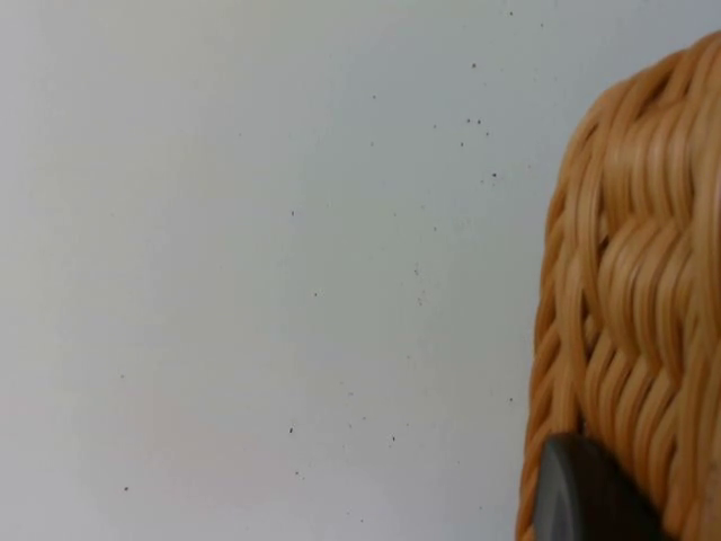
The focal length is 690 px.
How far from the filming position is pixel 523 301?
266 mm

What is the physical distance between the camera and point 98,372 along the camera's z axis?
211 mm

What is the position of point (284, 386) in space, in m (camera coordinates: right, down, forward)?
(-0.027, 0.035, 0.233)

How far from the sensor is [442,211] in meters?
0.25

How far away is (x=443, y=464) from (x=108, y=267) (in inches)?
5.36

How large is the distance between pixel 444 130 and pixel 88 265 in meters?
0.13

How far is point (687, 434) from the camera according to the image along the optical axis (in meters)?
0.08

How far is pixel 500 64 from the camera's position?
260 mm

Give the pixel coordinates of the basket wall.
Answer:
(631, 317)

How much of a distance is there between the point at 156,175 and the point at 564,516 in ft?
0.54

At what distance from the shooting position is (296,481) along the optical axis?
0.774 ft

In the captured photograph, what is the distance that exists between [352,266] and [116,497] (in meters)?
0.10

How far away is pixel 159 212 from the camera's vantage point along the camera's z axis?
0.22 meters

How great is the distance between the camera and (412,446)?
251 millimetres

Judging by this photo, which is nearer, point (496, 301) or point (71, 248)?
point (71, 248)

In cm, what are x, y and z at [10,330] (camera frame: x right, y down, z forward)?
(-10.2, 1.4, 20.1)

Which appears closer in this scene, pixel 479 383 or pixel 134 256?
pixel 134 256
